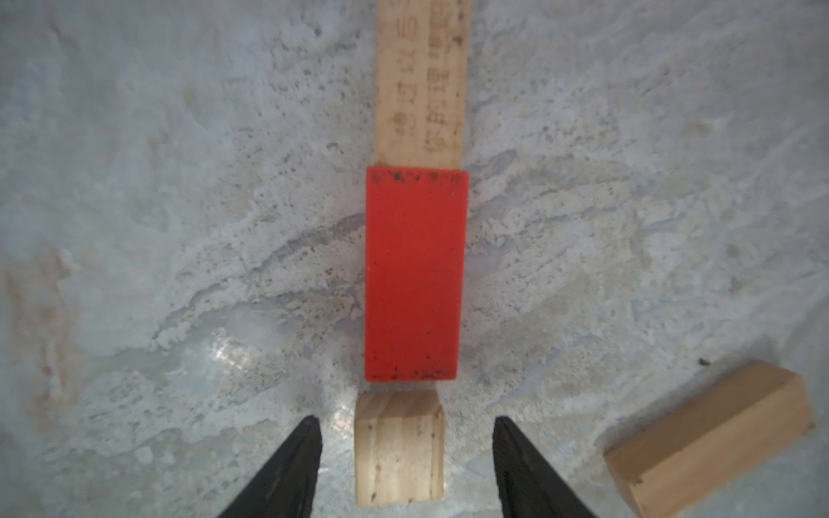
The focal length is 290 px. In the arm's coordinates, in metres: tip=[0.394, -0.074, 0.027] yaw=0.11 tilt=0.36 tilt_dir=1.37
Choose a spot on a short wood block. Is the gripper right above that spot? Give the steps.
Short wood block: pixel (400, 452)
Going straight down, the gripper lands at: (408, 427)
Gap right in the picture ≈ -0.003 m
Gap up in the picture ≈ -0.006 m
Picture right, in the arm's axes = (cos(yaw), sin(yaw)) = (cos(0.11), sin(0.11)) = (0.994, 0.110)
Picture up, in the arm's axes = (-sin(yaw), cos(yaw)) = (-0.110, 0.994)
Move = gap right × picture right + gap up × picture up = -0.003 × (0.994, 0.110) + (-0.006) × (-0.110, 0.994) = (-0.002, -0.006) m
Target = tip + move = (0.394, -0.074) + (-0.002, -0.006) = (0.392, -0.080) m
Length of the move = √((-0.002)² + (-0.006)²) = 0.006 m
Lined up (within 0.02 m)? 0.006 < 0.02, so yes
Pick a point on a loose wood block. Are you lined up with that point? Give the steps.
Loose wood block: pixel (709, 439)
Going straight down, the gripper lands at: (408, 427)
Gap right in the picture ≈ 0.112 m
Gap up in the picture ≈ -0.011 m
Picture right, in the arm's axes = (cos(yaw), sin(yaw)) = (cos(0.11), sin(0.11)) = (0.994, 0.110)
Picture up, in the arm's axes = (-sin(yaw), cos(yaw)) = (-0.110, 0.994)
Move = gap right × picture right + gap up × picture up = 0.112 × (0.994, 0.110) + (-0.011) × (-0.110, 0.994) = (0.113, 0.001) m
Target = tip + move = (0.394, -0.074) + (0.113, 0.001) = (0.507, -0.073) m
Length of the move = √(0.113² + 0.001²) = 0.113 m
Lined up (within 0.02 m)? 0.113 ≥ 0.02, so no
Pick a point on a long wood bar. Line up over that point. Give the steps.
Long wood bar: pixel (422, 80)
Going straight down, the gripper lands at: (408, 427)
Gap right in the picture ≈ 0.003 m
Gap up in the picture ≈ 0.097 m
Picture right, in the arm's axes = (cos(yaw), sin(yaw)) = (cos(0.11), sin(0.11)) = (0.994, 0.110)
Picture up, in the arm's axes = (-sin(yaw), cos(yaw)) = (-0.110, 0.994)
Move = gap right × picture right + gap up × picture up = 0.003 × (0.994, 0.110) + 0.097 × (-0.110, 0.994) = (-0.008, 0.097) m
Target = tip + move = (0.394, -0.074) + (-0.008, 0.097) = (0.386, 0.023) m
Length of the move = √((-0.008)² + 0.097²) = 0.097 m
Lined up before the move (within 0.02 m)? 0.097 ≥ 0.02, so no
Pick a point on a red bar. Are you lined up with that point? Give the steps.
Red bar: pixel (413, 273)
Going straight down, the gripper lands at: (408, 427)
Gap right in the picture ≈ 0.000 m
Gap up in the picture ≈ 0.049 m
Picture right, in the arm's axes = (cos(yaw), sin(yaw)) = (cos(0.11), sin(0.11)) = (0.994, 0.110)
Picture up, in the arm's axes = (-sin(yaw), cos(yaw)) = (-0.110, 0.994)
Move = gap right × picture right + gap up × picture up = 0.000 × (0.994, 0.110) + 0.049 × (-0.110, 0.994) = (-0.005, 0.049) m
Target = tip + move = (0.394, -0.074) + (-0.005, 0.049) = (0.389, -0.025) m
Length of the move = √((-0.005)² + 0.049²) = 0.049 m
Lined up (within 0.02 m)? 0.049 ≥ 0.02, so no
